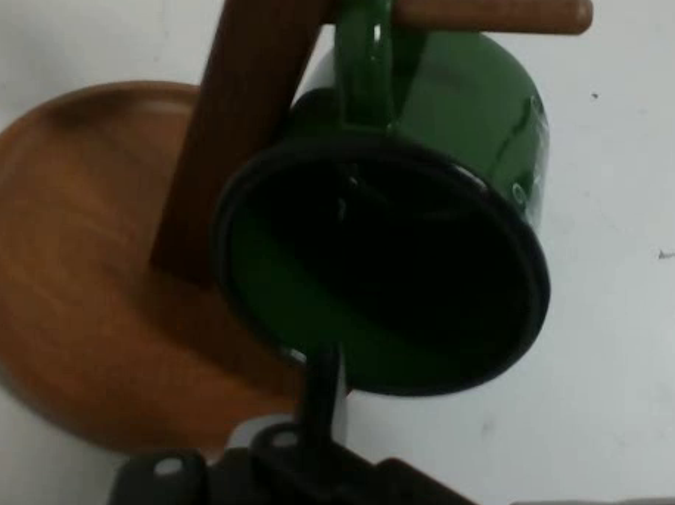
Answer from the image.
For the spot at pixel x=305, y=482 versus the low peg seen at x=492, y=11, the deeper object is the low peg seen at x=492, y=11.
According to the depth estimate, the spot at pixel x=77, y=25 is 36.7 centimeters from the camera.
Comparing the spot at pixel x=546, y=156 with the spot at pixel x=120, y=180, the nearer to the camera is the spot at pixel x=546, y=156.
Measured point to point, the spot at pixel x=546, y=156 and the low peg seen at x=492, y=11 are 6.7 centimeters apart.
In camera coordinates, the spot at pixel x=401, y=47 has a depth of 22.6 centimeters.
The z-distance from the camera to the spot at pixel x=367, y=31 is 20.4 centimeters.
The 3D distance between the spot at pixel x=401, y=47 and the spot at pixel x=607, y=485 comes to 19.5 centimeters.
